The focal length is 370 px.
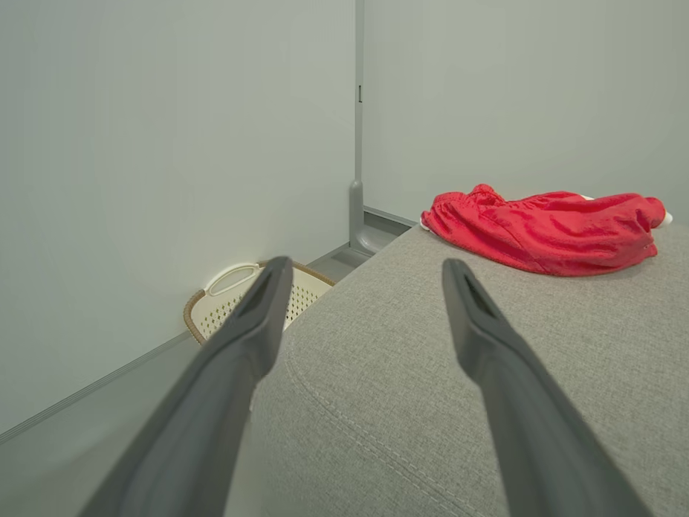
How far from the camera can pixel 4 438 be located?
53.7cm

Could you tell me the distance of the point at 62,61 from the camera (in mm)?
424

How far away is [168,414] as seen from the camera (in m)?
0.063

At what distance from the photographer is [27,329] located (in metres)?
0.506

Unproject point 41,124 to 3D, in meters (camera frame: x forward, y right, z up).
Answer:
(0.433, -0.365, 0.162)

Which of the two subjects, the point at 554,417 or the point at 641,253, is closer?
the point at 554,417

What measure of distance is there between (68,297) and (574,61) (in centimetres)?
98.4

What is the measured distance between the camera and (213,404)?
0.066 m

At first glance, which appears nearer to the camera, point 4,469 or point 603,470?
point 603,470

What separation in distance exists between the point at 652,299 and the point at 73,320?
721 millimetres

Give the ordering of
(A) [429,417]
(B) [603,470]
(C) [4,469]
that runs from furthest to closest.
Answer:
(C) [4,469]
(A) [429,417]
(B) [603,470]

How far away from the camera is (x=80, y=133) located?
0.465 meters

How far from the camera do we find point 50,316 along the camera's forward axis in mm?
520

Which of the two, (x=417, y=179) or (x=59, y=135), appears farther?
(x=417, y=179)

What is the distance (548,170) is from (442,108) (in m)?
0.295

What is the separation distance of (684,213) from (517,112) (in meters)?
0.390

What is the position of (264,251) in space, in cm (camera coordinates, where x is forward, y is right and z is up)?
(77.3, -16.7, 1.4)

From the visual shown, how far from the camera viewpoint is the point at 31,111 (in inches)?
16.54

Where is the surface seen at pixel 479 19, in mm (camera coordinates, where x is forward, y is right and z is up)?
(762, 295, 523)

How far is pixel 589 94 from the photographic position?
0.696m

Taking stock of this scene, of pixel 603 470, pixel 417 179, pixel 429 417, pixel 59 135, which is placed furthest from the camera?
pixel 417 179

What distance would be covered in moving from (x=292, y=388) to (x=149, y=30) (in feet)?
1.637

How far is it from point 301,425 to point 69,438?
50.5 cm
